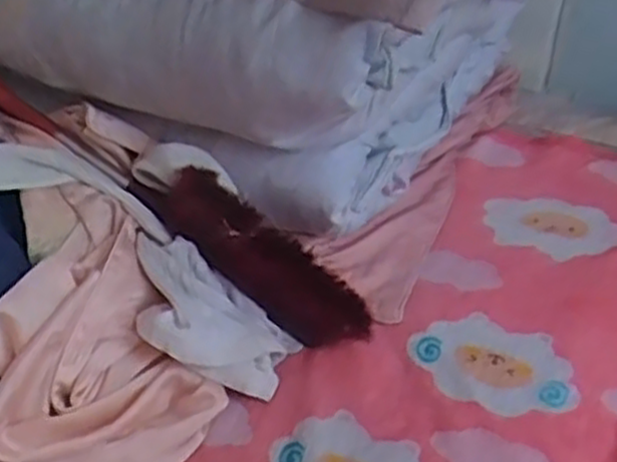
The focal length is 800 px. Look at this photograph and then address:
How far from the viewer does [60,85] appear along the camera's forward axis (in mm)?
807

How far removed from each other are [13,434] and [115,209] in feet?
0.732

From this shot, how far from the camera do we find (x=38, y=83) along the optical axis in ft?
2.706

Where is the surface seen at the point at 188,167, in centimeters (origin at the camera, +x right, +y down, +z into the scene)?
(-11.3, -6.0, 75.0)

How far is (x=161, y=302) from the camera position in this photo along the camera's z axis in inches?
28.43

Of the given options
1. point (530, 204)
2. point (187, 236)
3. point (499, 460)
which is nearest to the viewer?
point (499, 460)

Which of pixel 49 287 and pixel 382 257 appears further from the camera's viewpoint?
pixel 382 257

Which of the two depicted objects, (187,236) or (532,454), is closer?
(532,454)

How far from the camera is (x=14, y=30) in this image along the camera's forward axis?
31.33 inches

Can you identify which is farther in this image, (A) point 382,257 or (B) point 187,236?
(A) point 382,257

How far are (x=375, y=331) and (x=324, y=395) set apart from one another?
0.279ft

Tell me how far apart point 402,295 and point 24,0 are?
48.1cm

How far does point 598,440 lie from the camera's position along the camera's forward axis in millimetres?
674

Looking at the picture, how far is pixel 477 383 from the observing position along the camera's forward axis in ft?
2.368

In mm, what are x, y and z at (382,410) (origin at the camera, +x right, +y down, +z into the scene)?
(65, 159, 714)

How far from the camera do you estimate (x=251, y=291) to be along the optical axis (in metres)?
0.761

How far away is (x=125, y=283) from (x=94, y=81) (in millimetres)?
209

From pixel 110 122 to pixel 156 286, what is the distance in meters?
0.187

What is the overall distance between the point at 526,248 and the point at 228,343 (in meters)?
0.365

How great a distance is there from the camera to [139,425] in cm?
68.7

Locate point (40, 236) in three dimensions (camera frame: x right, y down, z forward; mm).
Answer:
(-245, 5, 720)

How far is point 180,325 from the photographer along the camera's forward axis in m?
0.682

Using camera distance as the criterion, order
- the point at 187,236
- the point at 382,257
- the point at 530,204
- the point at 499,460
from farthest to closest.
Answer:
the point at 530,204 → the point at 382,257 → the point at 187,236 → the point at 499,460
